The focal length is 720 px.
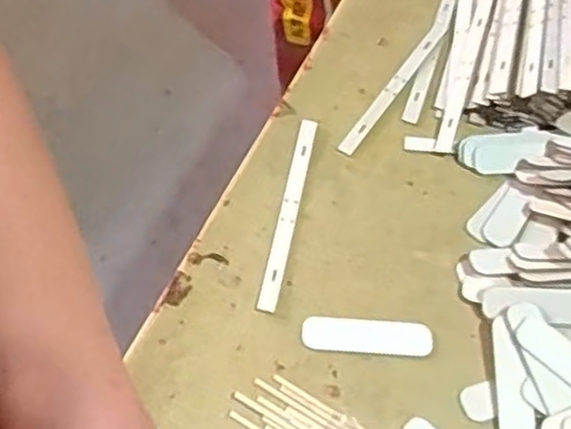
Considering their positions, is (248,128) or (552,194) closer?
(552,194)

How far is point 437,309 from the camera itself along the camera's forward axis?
606mm

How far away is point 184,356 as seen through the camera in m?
0.576

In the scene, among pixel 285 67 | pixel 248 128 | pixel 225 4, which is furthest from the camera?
pixel 225 4

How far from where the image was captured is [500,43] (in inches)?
27.71

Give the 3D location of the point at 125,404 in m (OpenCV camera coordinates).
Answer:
(-0.065, 0.078, 0.295)

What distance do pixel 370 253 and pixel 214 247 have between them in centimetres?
13.6

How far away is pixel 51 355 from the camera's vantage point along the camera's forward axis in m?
0.288

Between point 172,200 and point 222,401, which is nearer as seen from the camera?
point 222,401

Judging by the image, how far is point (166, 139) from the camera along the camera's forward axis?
153.9 centimetres

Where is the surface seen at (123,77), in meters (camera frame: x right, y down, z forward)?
(-0.378, -0.318, 1.665)

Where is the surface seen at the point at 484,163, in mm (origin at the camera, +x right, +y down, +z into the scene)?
(180, -46, 667)

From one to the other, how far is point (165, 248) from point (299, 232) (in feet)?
2.673

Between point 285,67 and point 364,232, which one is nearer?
point 364,232

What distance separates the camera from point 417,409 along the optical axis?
1.852 ft

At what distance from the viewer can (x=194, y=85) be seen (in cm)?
161.7

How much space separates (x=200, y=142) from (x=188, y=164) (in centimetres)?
5.9

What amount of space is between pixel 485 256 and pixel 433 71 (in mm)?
209

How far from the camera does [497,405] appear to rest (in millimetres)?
565

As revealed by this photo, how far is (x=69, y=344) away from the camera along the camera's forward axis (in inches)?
11.78

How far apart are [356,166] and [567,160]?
0.183 m

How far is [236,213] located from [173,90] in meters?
1.032

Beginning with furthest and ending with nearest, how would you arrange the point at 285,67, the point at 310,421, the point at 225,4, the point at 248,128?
the point at 225,4 > the point at 248,128 > the point at 285,67 > the point at 310,421
